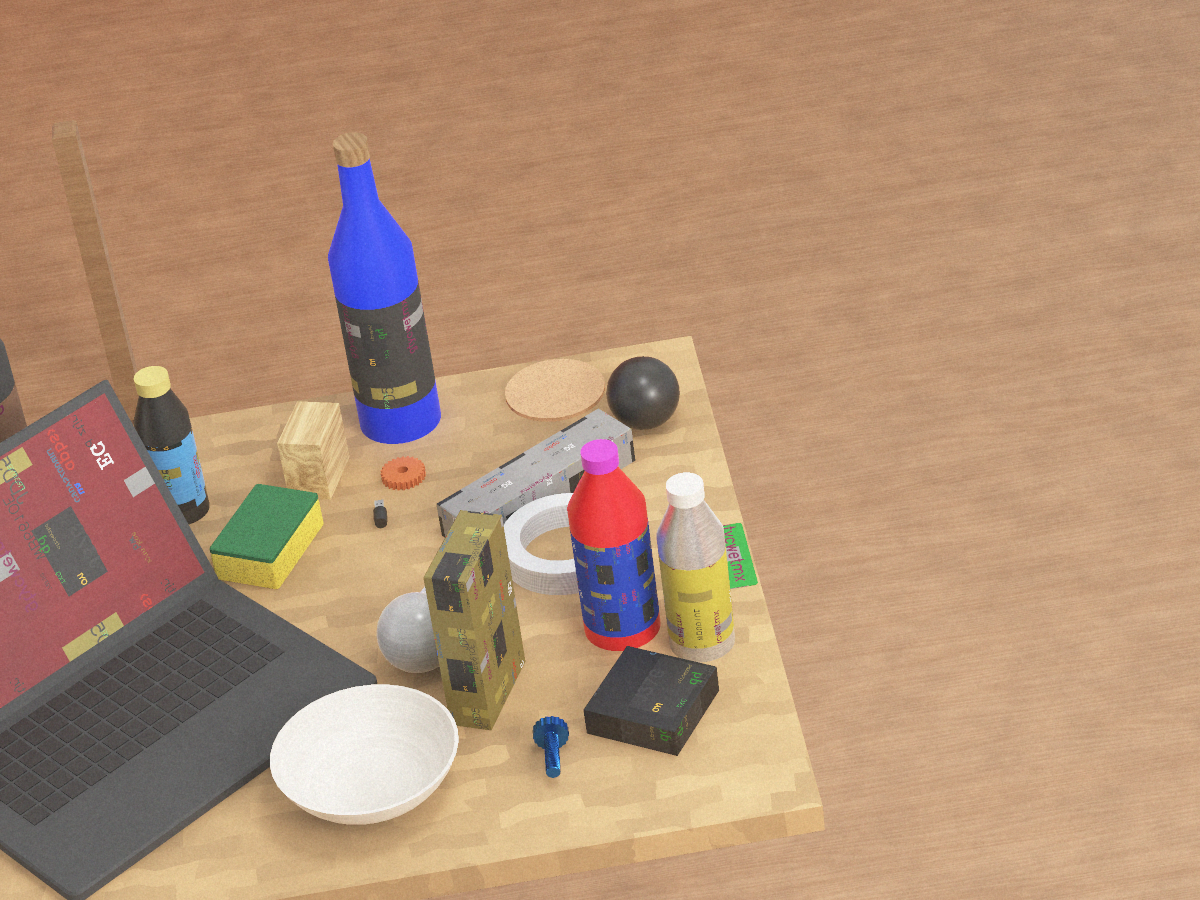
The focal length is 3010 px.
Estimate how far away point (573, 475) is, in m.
2.655
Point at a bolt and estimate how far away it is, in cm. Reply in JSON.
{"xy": [551, 741], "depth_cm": 238.9}
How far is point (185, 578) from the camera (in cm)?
259.7
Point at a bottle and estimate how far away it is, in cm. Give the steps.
Location: (612, 553)
Endpoints: (573, 549), (650, 539)
Apparent span = √((650 - 573)² + (549 - 539)²) = 78 px
Physical span ≈ 6.3 cm
Depth = focal length · physical span / apparent span = 3010 · 6.3 / 78 = 243.1 cm
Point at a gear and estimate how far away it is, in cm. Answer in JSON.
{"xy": [403, 473], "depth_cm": 271.1}
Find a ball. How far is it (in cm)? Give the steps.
Location: (408, 634)
Endpoints: (398, 597), (412, 672)
Apparent span = √((412 - 398)² + (672 - 597)²) = 76 px
Physical span ≈ 6.3 cm
Depth = focal length · physical span / apparent span = 3010 · 6.3 / 76 = 249.5 cm
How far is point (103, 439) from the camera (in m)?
2.566
